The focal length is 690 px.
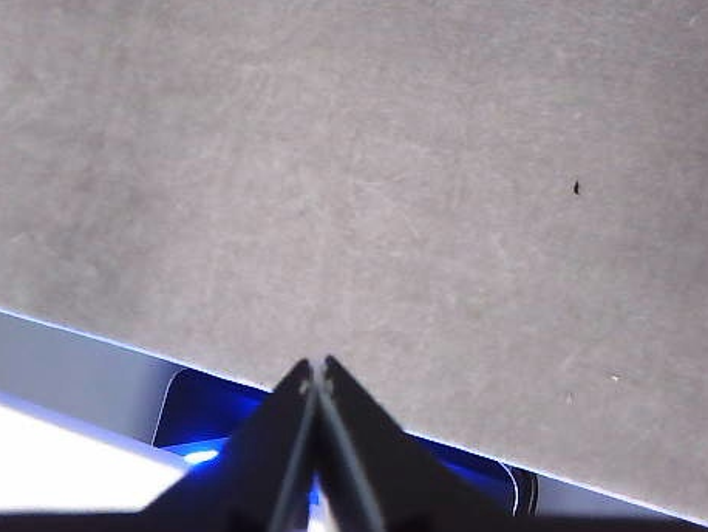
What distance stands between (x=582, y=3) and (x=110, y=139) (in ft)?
0.84

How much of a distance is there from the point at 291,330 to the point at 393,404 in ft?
0.21

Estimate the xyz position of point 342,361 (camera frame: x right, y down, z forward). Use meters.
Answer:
(-0.006, 0.047, 0.347)

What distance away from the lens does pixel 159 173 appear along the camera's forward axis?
1.234 ft

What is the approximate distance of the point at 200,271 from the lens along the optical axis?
1.206ft

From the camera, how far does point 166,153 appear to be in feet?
1.23

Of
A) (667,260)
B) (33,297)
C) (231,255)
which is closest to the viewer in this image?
(667,260)

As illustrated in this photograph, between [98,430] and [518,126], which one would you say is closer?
[518,126]

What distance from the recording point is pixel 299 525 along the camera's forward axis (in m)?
0.11

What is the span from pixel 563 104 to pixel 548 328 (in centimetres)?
10.4

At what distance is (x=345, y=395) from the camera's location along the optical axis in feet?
0.37

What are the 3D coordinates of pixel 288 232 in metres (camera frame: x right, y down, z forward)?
(-0.034, -0.017, 0.357)

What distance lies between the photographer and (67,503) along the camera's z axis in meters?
0.38

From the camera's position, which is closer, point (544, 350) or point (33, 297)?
point (544, 350)

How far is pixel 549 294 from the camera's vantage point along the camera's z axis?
0.33 meters

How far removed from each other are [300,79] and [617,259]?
17.8 cm

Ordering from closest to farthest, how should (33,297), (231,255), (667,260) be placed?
(667,260) → (231,255) → (33,297)

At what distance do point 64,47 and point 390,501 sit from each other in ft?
1.28

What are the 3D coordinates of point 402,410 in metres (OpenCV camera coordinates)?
(0.023, 0.069, 0.338)

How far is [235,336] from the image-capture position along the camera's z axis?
361mm

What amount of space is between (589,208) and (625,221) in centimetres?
1.6

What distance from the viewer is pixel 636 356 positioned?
12.42 inches

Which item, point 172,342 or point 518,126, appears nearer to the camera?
point 518,126
